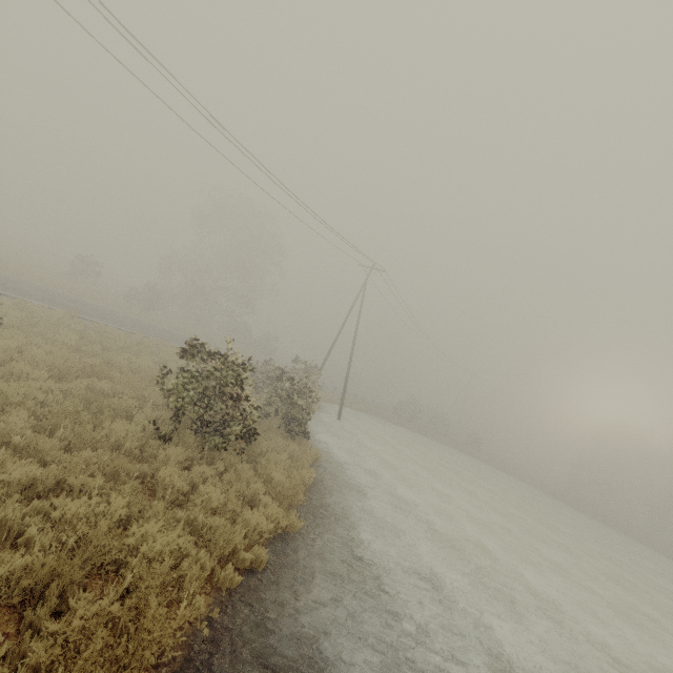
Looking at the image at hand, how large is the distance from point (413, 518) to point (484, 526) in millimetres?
6037

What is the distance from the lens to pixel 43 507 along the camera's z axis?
4789 mm

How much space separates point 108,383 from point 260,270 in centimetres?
3267

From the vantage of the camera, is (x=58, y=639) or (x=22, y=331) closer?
(x=58, y=639)

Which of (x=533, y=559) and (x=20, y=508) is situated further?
(x=533, y=559)

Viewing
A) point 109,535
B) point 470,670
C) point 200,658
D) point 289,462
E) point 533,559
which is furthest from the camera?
point 533,559

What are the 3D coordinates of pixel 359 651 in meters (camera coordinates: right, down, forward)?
(0.35, 4.84, 5.17)

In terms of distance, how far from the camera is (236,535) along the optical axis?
5.52 metres

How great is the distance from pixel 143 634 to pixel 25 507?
2.93 metres

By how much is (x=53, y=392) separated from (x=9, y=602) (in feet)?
20.1

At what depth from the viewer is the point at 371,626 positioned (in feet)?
19.1

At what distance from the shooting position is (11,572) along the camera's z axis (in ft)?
11.8

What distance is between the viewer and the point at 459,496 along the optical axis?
755 inches

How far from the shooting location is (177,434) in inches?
356

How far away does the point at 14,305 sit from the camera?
1459 centimetres

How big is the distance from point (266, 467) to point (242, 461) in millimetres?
1226

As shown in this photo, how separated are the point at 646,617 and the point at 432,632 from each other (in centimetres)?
1409

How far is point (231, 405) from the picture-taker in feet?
27.6

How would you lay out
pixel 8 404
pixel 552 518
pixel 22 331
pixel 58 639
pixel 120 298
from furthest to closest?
1. pixel 120 298
2. pixel 552 518
3. pixel 22 331
4. pixel 8 404
5. pixel 58 639

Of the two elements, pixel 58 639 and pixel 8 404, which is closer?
pixel 58 639
